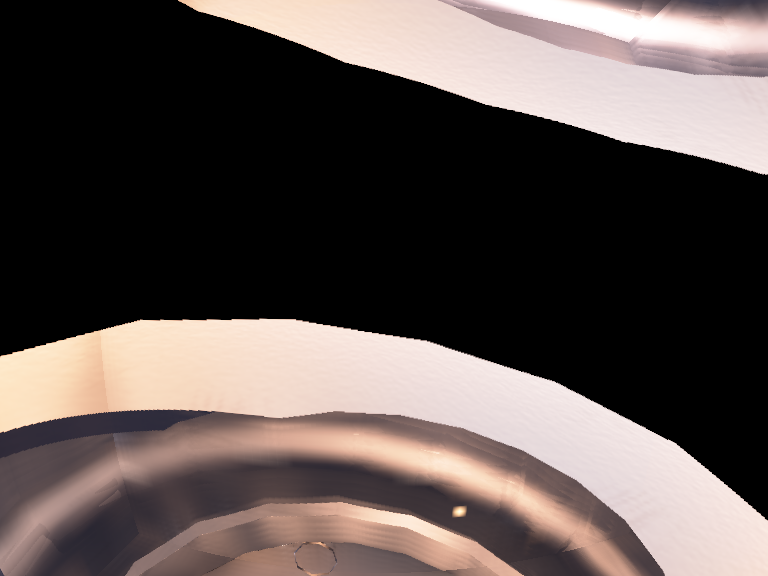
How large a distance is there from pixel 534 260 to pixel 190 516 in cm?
3.9

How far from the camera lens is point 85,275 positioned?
1.8 centimetres

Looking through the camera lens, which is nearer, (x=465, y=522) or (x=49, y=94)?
(x=49, y=94)

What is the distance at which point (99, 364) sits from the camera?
1.7 cm

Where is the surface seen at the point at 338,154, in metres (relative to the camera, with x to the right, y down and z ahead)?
(-0.004, -0.011, 0.029)

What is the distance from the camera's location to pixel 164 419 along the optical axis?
16 mm

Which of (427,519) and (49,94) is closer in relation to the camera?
(49,94)

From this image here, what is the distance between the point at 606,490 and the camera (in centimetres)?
1.6

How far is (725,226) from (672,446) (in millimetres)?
19

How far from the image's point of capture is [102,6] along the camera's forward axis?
0.01 metres

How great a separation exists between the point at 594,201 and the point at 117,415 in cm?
3.8

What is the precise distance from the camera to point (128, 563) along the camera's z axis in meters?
0.02

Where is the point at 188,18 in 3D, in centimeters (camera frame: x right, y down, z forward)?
(-1.4, -1.9, 1.8)

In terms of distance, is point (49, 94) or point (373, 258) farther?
point (373, 258)

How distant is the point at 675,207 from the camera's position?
0.076ft

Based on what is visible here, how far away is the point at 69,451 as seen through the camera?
0.02m

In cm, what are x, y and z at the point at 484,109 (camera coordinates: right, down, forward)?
(0.9, -1.7, 3.0)

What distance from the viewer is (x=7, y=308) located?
0.01m

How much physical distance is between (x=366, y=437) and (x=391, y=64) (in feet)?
0.13

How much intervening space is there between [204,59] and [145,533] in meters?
0.04
